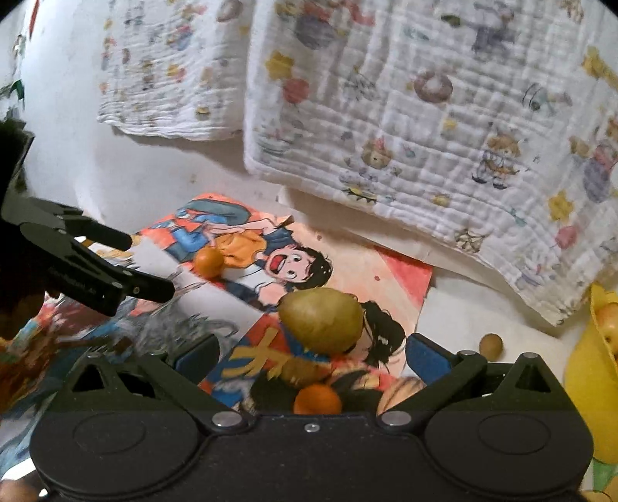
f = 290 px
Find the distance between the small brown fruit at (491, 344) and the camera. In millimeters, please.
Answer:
246 millimeters.
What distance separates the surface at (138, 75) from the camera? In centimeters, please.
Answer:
It's about 38.1 centimeters away.
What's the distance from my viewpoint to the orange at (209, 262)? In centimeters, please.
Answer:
Close to 29.8 centimeters.
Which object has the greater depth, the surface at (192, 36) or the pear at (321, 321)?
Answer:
The surface at (192, 36), by depth.
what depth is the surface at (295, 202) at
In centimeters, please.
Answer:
It's about 35.4 centimeters away.
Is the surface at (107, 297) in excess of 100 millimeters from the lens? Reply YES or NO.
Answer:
YES.
